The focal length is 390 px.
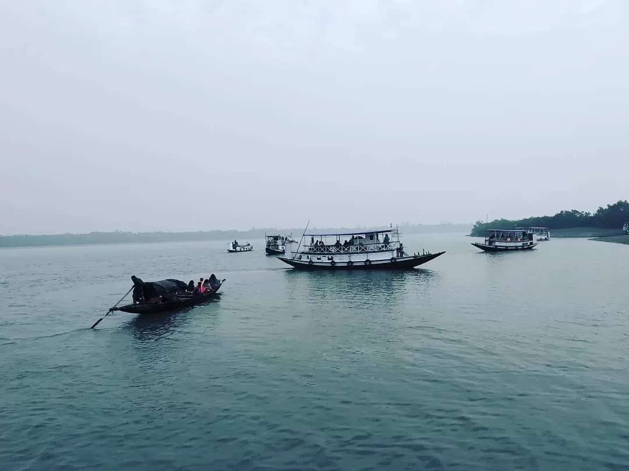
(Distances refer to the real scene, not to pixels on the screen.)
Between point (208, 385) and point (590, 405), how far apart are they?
1469 cm

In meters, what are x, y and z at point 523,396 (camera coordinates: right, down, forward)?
(7.91, 6.10, 14.54)

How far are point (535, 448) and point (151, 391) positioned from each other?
47.2ft

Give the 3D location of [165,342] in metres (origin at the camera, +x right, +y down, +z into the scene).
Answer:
(-9.37, 6.70, 24.14)

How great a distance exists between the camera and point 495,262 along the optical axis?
71.8 metres

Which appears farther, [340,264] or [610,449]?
[340,264]

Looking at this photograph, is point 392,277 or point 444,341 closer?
point 444,341

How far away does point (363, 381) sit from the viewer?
16.5m

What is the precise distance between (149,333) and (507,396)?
22.3 m

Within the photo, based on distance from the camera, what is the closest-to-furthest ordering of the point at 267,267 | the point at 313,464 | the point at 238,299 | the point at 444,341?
1. the point at 313,464
2. the point at 444,341
3. the point at 238,299
4. the point at 267,267

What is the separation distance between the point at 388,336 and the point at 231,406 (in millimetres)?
11961

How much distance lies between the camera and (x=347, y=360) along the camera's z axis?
19.4 metres

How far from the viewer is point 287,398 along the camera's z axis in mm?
15172

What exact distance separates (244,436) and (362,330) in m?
14.2

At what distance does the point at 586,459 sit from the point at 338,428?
23.3 feet

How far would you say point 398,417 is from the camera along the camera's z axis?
13.3 meters

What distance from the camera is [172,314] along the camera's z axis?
32500 millimetres

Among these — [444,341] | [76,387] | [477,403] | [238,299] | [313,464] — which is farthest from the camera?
[238,299]

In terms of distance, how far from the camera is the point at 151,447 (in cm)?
1205

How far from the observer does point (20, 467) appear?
1122 centimetres

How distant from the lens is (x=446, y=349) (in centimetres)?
2050

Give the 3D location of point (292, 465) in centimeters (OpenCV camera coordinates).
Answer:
(-61, 644, 1077)

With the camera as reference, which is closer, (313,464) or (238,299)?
(313,464)
